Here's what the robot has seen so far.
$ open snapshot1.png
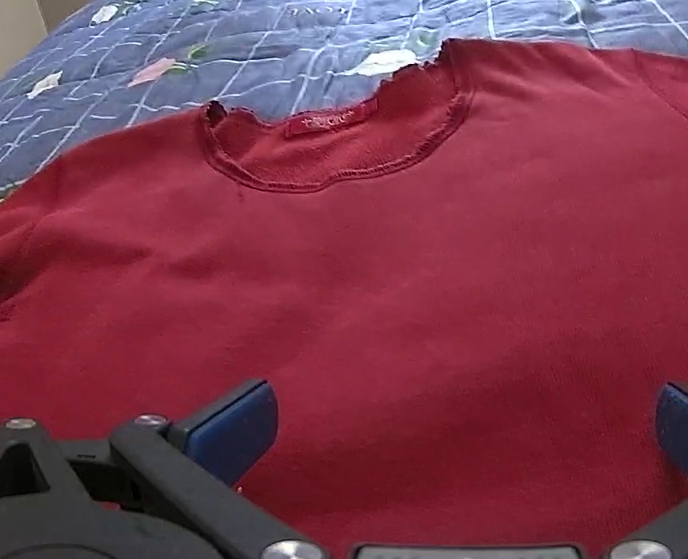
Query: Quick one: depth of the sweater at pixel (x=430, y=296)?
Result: around 0.205 m
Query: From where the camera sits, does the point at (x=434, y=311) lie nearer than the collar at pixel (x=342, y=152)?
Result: yes
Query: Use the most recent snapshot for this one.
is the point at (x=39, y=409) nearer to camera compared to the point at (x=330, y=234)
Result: yes
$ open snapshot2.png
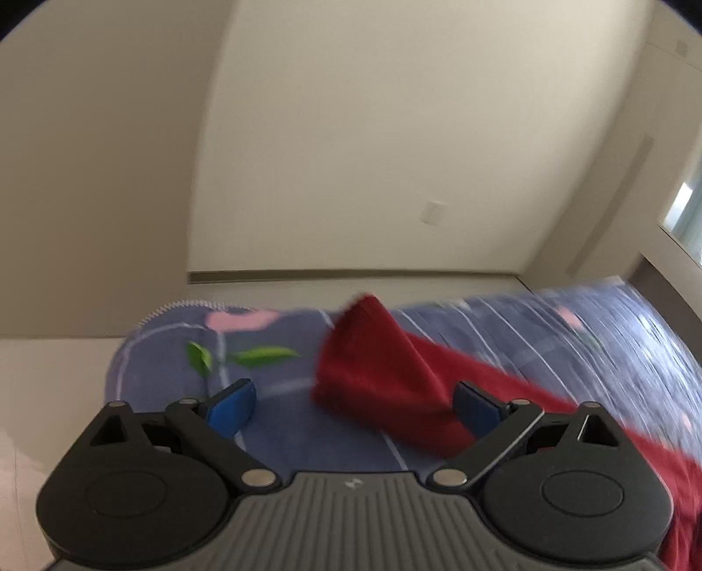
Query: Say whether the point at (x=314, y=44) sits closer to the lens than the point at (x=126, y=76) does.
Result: no
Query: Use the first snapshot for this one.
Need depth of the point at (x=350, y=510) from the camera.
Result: around 0.156 m
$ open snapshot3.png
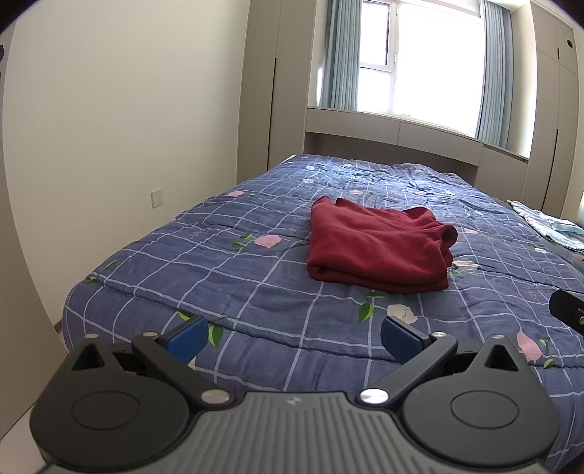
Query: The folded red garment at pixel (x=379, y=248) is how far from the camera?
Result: around 0.356 m
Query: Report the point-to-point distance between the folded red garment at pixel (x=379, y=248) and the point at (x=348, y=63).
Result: around 2.282 m
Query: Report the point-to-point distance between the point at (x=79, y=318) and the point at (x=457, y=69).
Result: around 2.900 m
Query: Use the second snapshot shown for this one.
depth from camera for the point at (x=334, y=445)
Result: around 0.148 m
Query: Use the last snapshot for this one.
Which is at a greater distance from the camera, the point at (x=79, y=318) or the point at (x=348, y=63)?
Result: the point at (x=348, y=63)
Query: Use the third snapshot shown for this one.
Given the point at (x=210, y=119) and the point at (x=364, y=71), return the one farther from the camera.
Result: the point at (x=364, y=71)
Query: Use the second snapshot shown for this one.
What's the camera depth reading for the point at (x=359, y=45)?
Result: around 0.643 m
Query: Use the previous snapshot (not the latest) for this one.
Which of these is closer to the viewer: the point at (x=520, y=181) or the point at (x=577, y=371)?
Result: the point at (x=577, y=371)
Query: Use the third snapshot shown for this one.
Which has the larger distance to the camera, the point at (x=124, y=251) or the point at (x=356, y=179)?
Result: the point at (x=356, y=179)
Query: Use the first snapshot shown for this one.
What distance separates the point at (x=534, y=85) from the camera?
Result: around 0.297 m
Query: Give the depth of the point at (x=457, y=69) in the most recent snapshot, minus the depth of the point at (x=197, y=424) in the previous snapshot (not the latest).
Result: 1.648 m
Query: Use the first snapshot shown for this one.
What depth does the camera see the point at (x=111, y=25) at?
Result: around 0.667 m
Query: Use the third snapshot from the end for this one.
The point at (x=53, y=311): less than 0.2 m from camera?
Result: no
